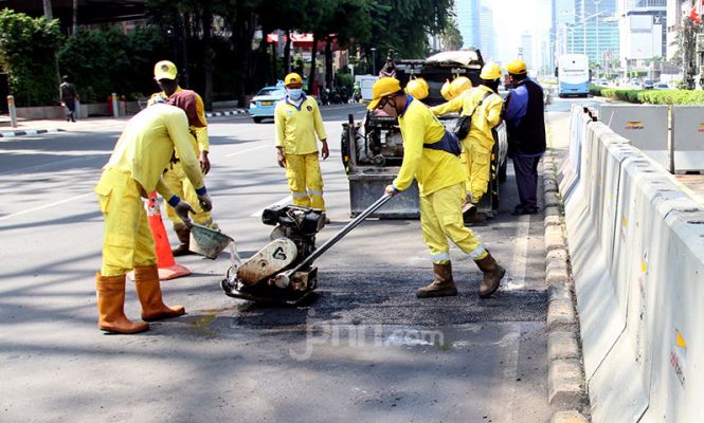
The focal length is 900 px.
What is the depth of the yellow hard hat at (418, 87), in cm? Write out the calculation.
Endpoints: (405, 88), (429, 88)
Physical span ≈ 24.2 cm
Span in pixels = 429 − 405 = 24 px
Distance from the camera = focal length × physical span / span in pixels = 900 × 24.2 / 24 = 907.5 cm
